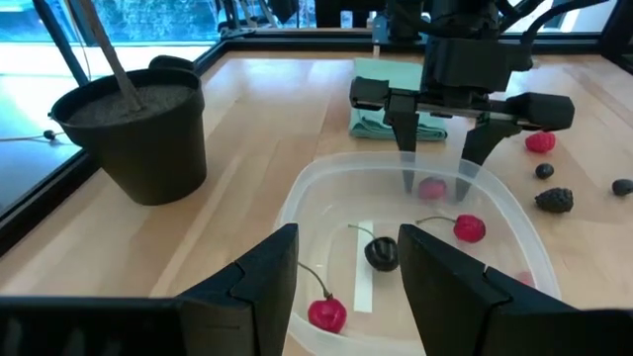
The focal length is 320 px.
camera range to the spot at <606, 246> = 25.0 centimeters.
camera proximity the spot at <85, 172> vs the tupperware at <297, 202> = The tupperware at <297, 202>.
